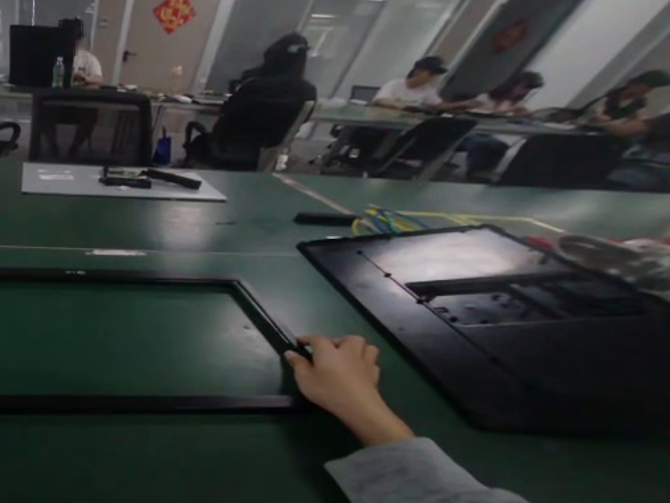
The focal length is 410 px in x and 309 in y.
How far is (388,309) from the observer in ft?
2.289

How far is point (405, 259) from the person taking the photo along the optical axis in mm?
863

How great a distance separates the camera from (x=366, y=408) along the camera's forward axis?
39.5cm

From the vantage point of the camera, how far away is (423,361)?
0.588 m

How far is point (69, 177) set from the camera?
0.910 m

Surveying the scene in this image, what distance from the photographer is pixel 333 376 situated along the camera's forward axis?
0.420 meters

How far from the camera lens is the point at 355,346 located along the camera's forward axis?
50.2cm
